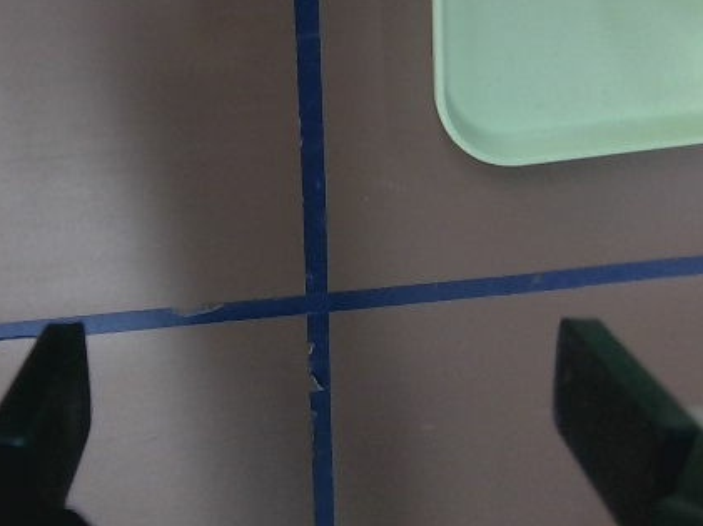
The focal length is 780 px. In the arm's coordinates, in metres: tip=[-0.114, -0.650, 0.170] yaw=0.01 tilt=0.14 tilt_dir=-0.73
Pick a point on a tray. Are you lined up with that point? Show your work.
Tray: pixel (601, 29)
Where the gripper would land: (258, 124)
Gap right in the image ≈ 0.142 m
Gap up in the image ≈ 0.035 m
Image right, in the arm's axes = (cos(yaw), sin(yaw)) = (cos(0.01), sin(0.01)) = (1.000, 0.010)
Image up, in the arm's axes = (-sin(yaw), cos(yaw)) = (-0.010, 1.000)
Move = gap right · image right + gap up · image up = 0.142 · (1.000, 0.010) + 0.035 · (-0.010, 1.000) = (0.142, 0.036) m
Goal = tip + move = (-0.114, -0.650) + (0.142, 0.036) = (0.028, -0.614) m
Distance to move = √(0.142² + 0.036²) = 0.146 m
Lined up (within 0.02 m)? 0.146 ≥ 0.02, so no
